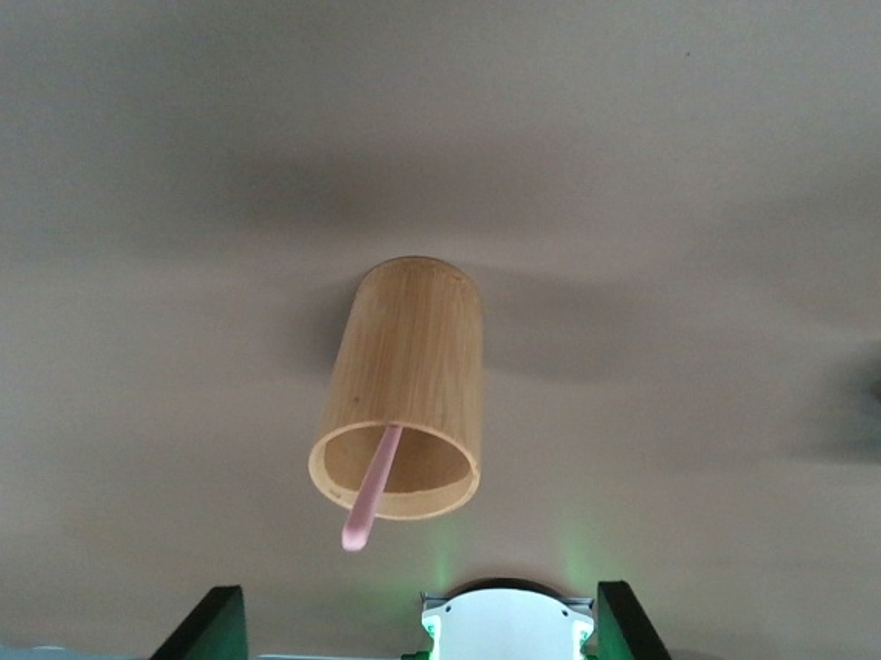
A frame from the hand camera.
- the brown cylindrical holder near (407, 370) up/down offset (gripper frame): Up: 4.6 centimetres
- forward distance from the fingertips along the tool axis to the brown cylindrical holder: 13.2 centimetres
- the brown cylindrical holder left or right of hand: Left
